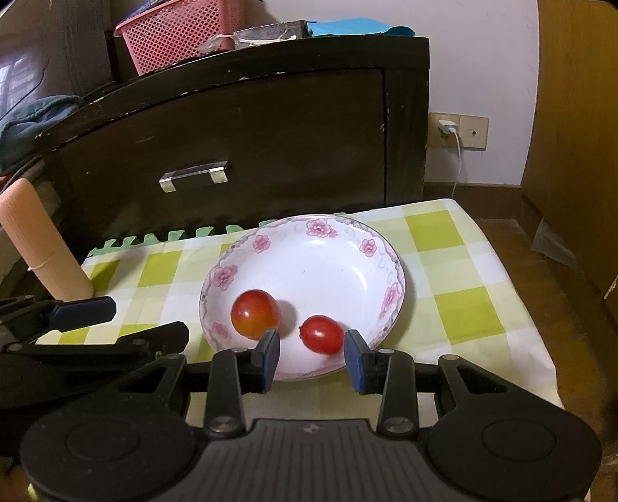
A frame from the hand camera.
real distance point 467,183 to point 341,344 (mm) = 733
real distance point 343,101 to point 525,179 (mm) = 729
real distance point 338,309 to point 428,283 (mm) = 94
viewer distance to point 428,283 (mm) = 273
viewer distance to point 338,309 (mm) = 264
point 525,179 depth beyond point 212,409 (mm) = 628
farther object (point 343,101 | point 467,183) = point 467,183
